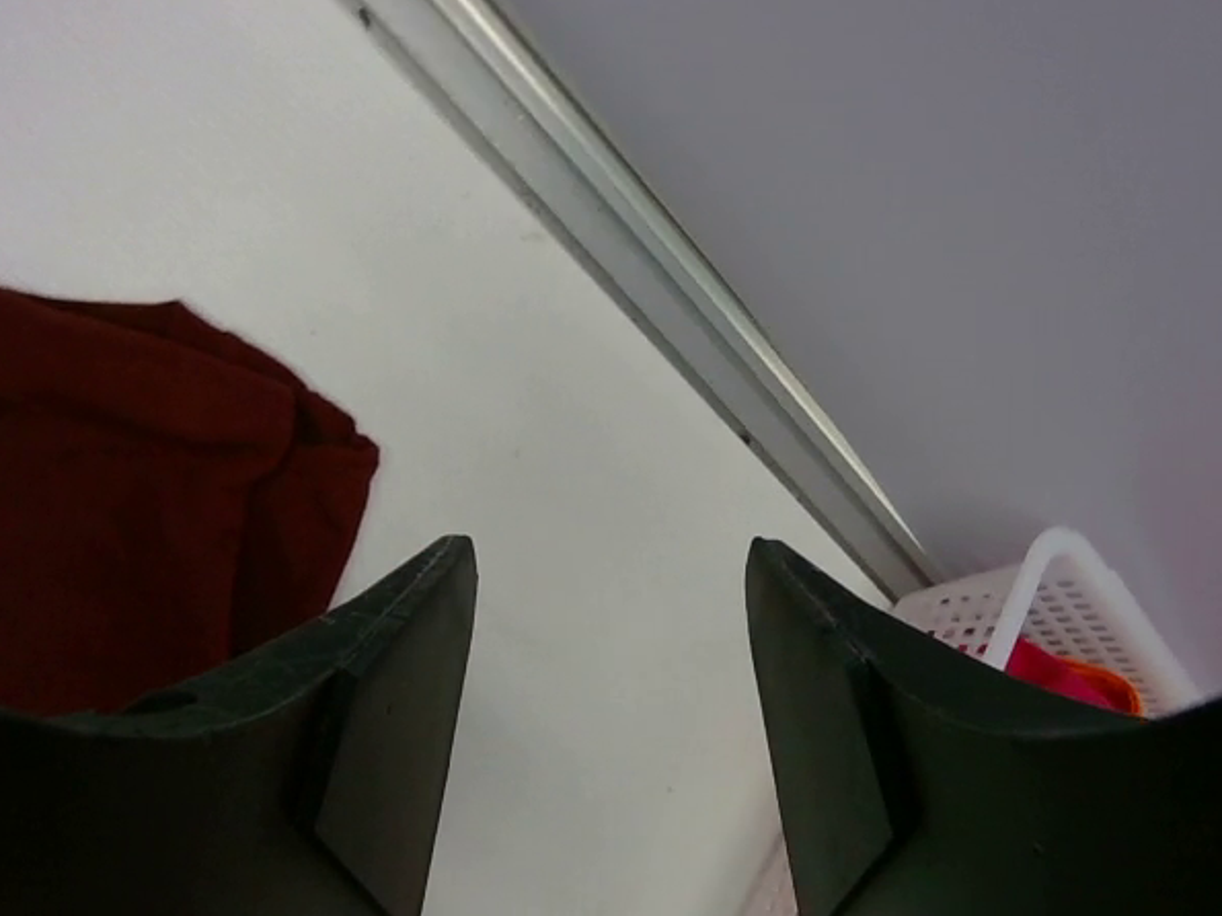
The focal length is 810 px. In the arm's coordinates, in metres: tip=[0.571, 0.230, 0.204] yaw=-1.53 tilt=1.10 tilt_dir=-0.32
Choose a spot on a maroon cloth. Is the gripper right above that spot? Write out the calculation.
Maroon cloth: at (165, 493)
Where the gripper would land: (334, 550)
Gap right in the picture ~ -0.058 m
Gap up in the picture ~ 0.020 m
Picture right, in the arm's axes = (cos(yaw), sin(yaw)) = (cos(-1.53), sin(-1.53)) = (0.041, -0.999)
Picture up, in the arm's axes = (-sin(yaw), cos(yaw)) = (0.999, 0.041)
Move = gap right * picture right + gap up * picture up = -0.058 * (0.041, -0.999) + 0.020 * (0.999, 0.041) = (0.018, 0.059) m
New position = tip + move = (0.571, 0.230) + (0.018, 0.059) = (0.589, 0.289) m
Length of the move = sqrt(0.018**2 + 0.059**2) = 0.062 m
Lined up (within 0.02 m)? 0.062 >= 0.02, so no
